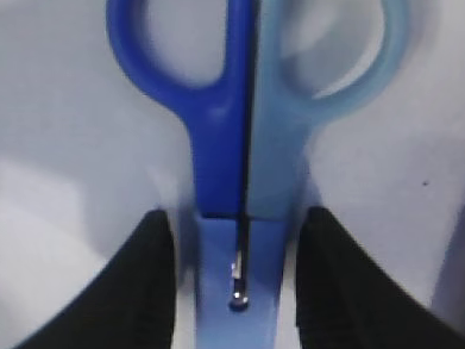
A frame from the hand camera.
To line the hand up with the scissors at (242, 91), how far left or right, and how far up or down? -> Right: 0.2 cm, then up: 3.2 cm.
